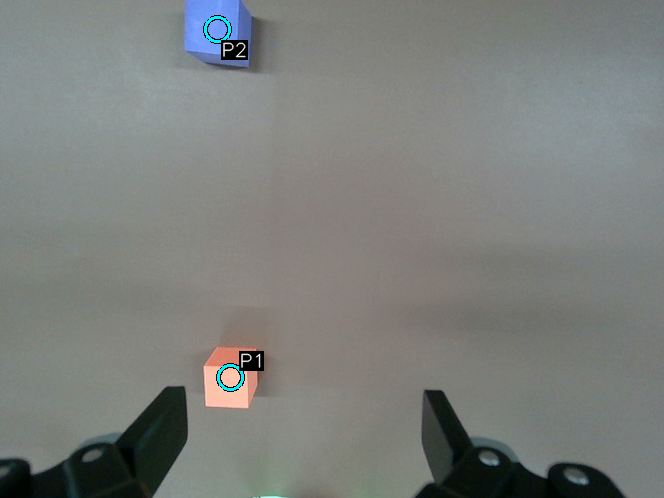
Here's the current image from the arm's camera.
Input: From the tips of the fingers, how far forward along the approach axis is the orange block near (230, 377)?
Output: About 370 millimeters.
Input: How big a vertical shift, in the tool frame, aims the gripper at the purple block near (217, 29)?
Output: Up 271 millimeters.
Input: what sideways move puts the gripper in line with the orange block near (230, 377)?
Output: Left 128 millimeters.
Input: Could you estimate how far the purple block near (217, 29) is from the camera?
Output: About 443 millimeters.
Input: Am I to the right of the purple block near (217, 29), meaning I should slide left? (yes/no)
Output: Yes.
